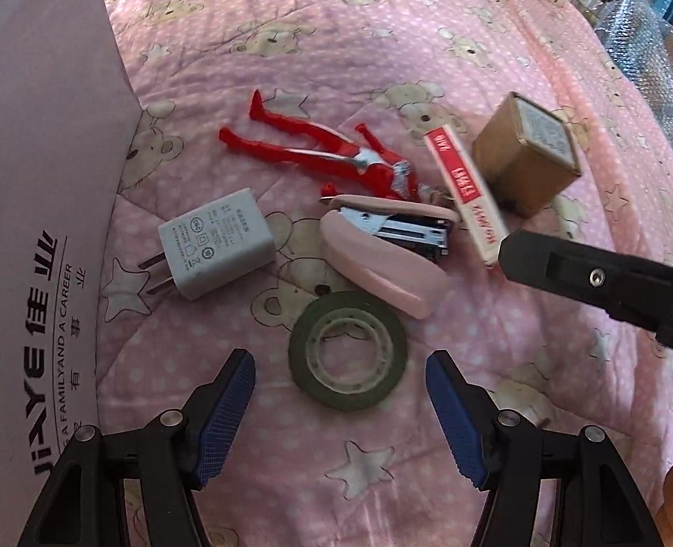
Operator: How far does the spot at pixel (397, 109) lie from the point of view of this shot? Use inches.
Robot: 6.9
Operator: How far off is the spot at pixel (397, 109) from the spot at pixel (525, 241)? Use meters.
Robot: 0.122
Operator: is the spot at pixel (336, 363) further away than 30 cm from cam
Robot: no
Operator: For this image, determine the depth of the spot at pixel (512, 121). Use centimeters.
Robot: 13.1
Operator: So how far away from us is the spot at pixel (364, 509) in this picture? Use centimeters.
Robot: 10.7
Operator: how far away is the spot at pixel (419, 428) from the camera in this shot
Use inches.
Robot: 4.8
